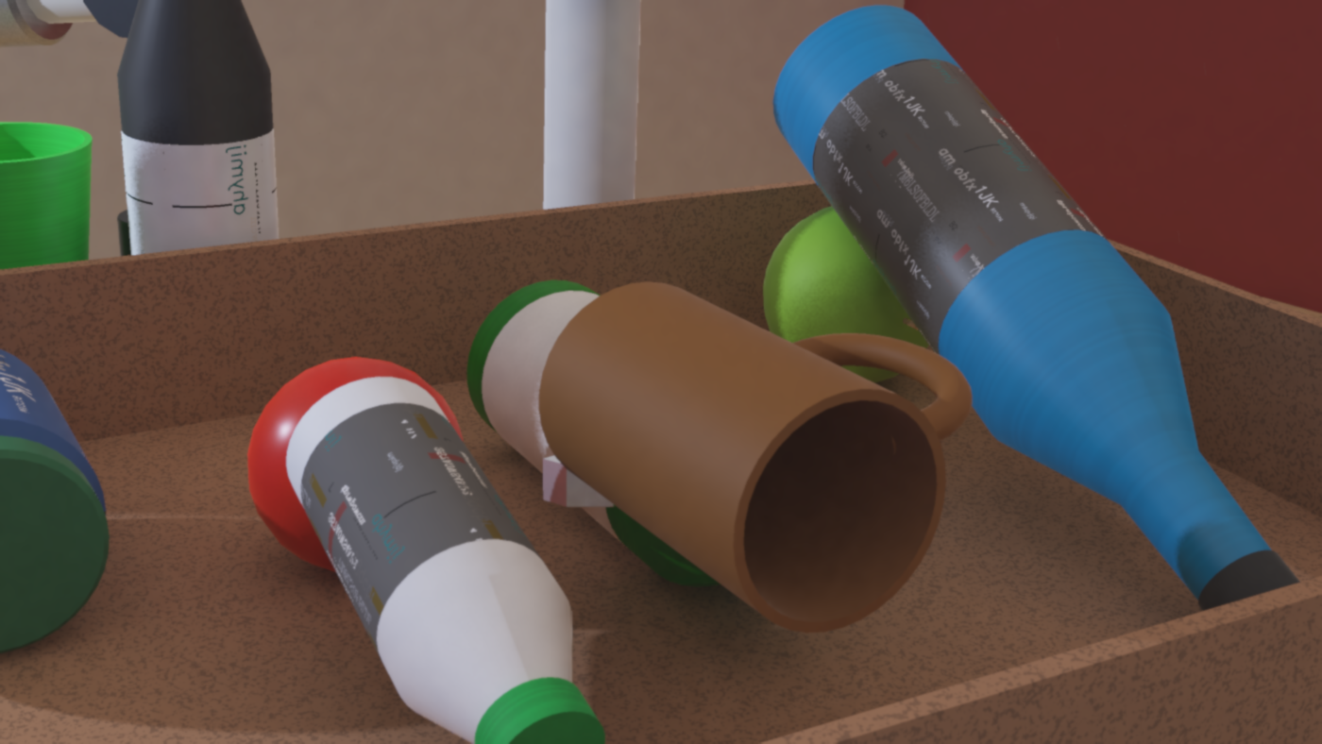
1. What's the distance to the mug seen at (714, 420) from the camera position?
42.4 cm
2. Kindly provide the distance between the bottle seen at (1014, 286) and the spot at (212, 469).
30.9 cm
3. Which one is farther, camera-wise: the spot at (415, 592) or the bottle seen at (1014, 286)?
The bottle seen at (1014, 286)
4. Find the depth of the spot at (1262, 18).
369.1 cm
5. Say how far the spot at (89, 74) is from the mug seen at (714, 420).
273.3 cm
